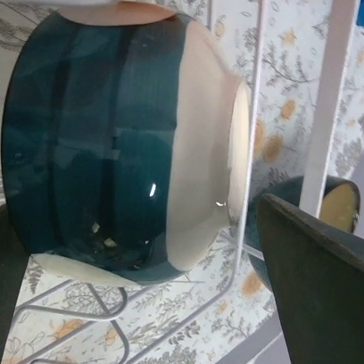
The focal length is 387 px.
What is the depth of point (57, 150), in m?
0.102
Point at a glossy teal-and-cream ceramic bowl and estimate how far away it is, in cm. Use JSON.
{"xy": [105, 141], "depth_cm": 10.1}
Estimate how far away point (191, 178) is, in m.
0.108
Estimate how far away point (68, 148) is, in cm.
10.2
